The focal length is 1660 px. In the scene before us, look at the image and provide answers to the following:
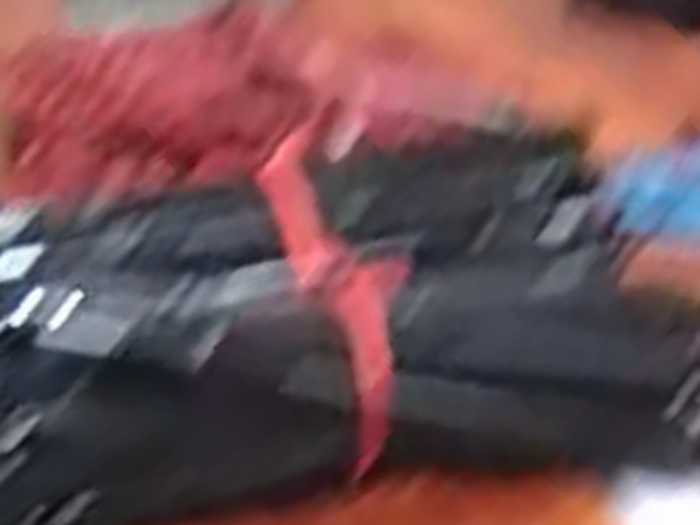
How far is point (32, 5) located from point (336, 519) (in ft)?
2.355

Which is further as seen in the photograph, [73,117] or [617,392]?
[73,117]

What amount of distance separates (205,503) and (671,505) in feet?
0.733

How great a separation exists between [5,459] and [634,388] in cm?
29.4

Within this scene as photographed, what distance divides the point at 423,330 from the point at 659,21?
0.666m

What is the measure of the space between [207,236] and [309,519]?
0.482 feet

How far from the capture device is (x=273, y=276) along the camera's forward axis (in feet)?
2.626

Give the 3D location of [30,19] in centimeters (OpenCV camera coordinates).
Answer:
(-26.0, -19.7, 135.4)

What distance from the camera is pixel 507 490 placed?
776mm

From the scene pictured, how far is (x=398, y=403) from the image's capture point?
2.459 ft

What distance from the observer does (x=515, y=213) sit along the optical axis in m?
0.852

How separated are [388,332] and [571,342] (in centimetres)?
10.3

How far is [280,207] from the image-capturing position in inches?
32.72

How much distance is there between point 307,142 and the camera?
89.0 cm

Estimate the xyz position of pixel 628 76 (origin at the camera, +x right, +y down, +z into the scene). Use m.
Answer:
(0.217, -0.145, 1.290)

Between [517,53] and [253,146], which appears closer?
[253,146]

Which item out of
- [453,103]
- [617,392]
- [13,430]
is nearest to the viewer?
[13,430]

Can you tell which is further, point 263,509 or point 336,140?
point 336,140

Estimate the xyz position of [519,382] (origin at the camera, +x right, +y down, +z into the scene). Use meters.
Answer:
(0.079, 0.055, 0.769)

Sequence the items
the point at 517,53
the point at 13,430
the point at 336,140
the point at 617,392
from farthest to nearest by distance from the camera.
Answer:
1. the point at 517,53
2. the point at 336,140
3. the point at 617,392
4. the point at 13,430

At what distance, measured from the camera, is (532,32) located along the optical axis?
4.280ft

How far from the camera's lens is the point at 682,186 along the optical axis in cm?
103.3

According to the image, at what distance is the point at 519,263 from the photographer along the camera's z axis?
818 mm
